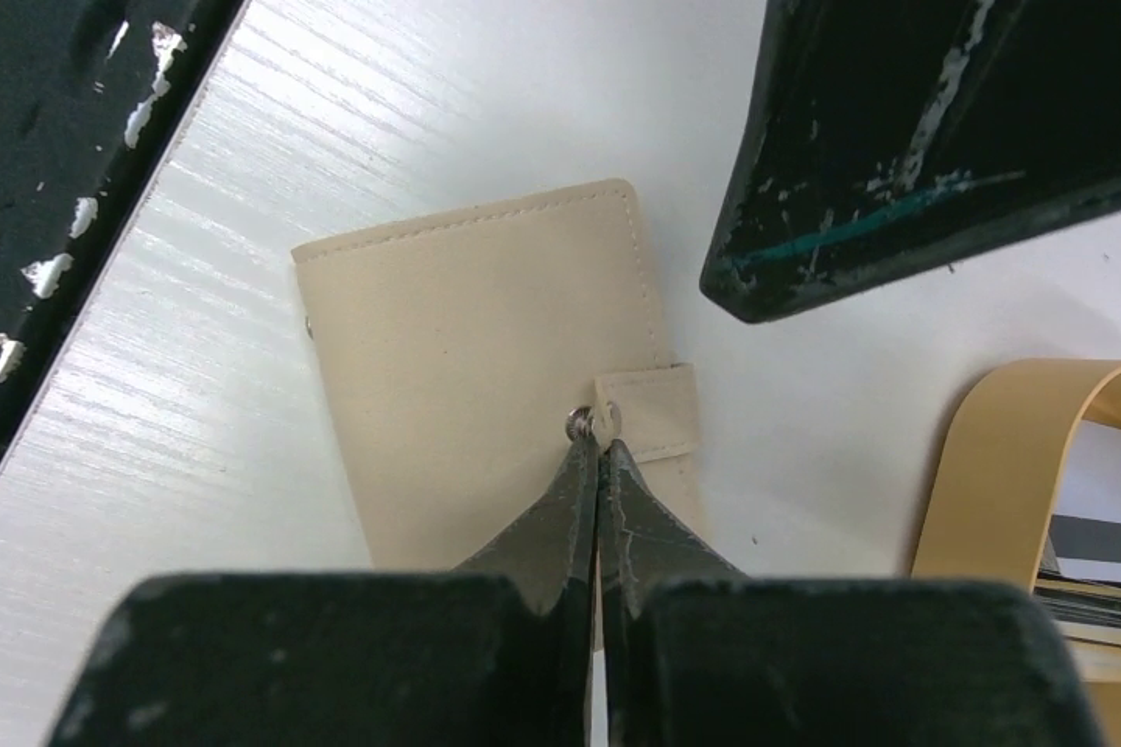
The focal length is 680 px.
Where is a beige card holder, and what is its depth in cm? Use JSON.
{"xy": [486, 310], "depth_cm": 14.4}
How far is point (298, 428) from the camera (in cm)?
14.5
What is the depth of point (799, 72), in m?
0.087
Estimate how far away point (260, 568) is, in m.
0.144
